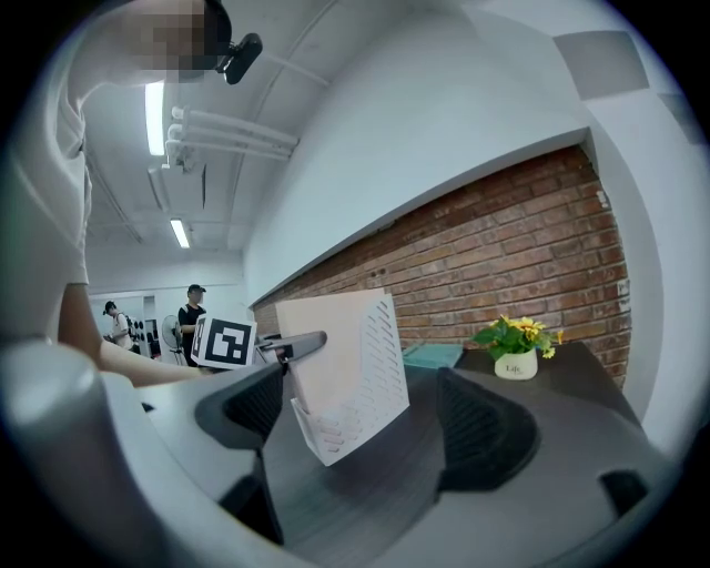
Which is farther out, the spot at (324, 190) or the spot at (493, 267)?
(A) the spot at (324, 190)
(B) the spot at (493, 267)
A
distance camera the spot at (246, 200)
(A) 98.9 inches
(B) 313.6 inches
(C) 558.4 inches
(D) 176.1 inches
A
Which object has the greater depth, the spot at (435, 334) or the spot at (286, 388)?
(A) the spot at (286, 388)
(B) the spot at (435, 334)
B
